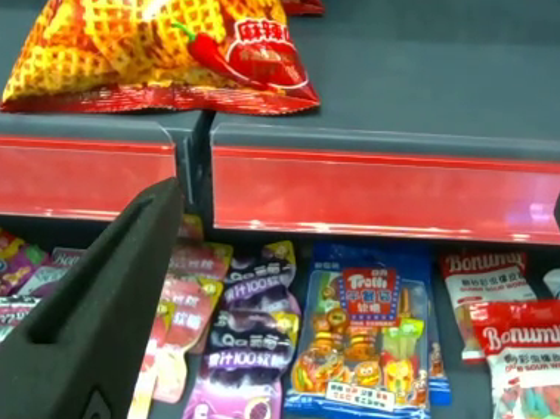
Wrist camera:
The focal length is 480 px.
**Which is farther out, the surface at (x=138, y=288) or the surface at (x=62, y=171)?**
the surface at (x=62, y=171)

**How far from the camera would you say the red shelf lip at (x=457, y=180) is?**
0.194 meters

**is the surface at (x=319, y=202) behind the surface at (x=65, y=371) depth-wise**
yes

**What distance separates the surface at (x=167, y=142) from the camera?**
0.215 meters

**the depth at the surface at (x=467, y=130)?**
0.202 meters

